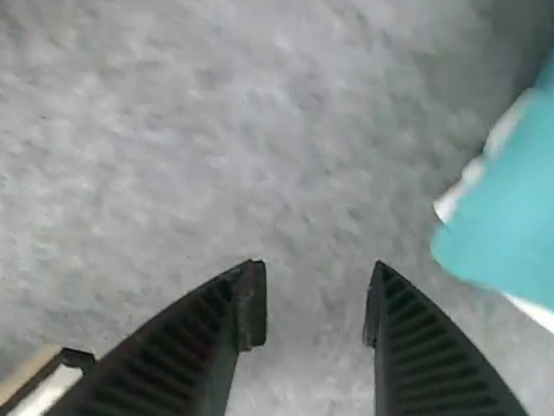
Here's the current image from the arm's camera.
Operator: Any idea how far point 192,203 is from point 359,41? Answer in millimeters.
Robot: 92 millimeters
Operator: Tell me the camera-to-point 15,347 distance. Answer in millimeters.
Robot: 267 millimeters
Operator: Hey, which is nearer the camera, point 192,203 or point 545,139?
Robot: point 545,139
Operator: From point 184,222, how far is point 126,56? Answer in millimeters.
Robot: 69 millimeters
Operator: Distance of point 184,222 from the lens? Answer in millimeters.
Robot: 232 millimeters
